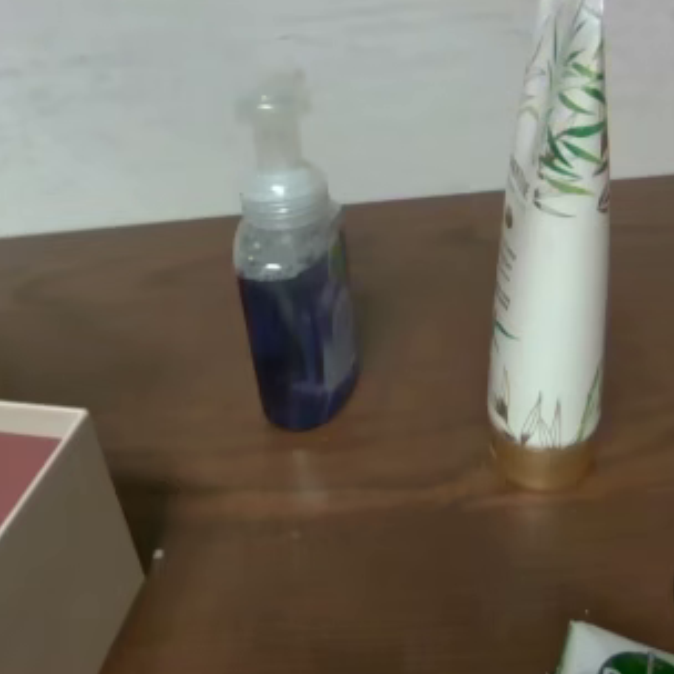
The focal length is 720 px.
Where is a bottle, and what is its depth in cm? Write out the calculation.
Location: (291, 251)
Endpoints: (233, 259), (345, 244)
Size in pixels = sqrt((345 - 233)^2 + (259 - 244)^2) = 113 px
Actual size ≈ 5.6 cm
Distance from the camera = focal length * actual size / size in pixels = 720 * 5.6 / 113 = 35.7 cm
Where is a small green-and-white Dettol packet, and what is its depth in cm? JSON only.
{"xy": [617, 672], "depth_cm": 21.6}
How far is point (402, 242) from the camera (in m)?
0.542
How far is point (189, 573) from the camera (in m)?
0.302
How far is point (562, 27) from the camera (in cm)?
25.0
